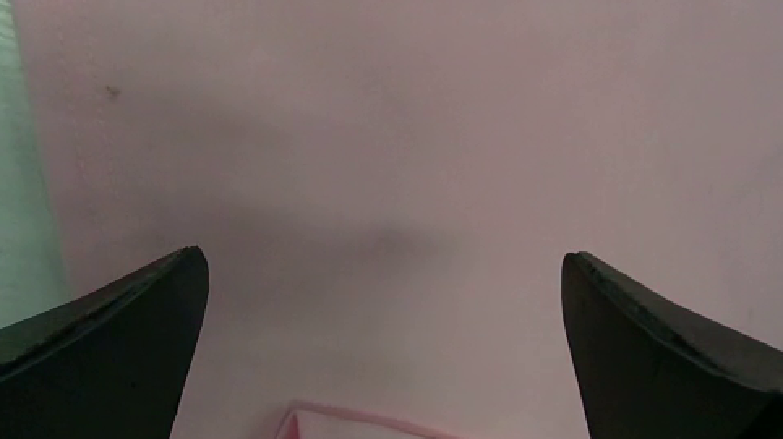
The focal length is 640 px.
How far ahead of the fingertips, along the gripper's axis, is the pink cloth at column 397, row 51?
Roughly 8.0 cm.

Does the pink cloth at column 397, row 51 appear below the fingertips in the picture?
No.

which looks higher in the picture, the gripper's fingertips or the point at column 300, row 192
In the picture, the point at column 300, row 192 appears higher than the gripper's fingertips.

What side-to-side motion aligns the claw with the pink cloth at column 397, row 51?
0.1 cm right to line up with the pink cloth at column 397, row 51.

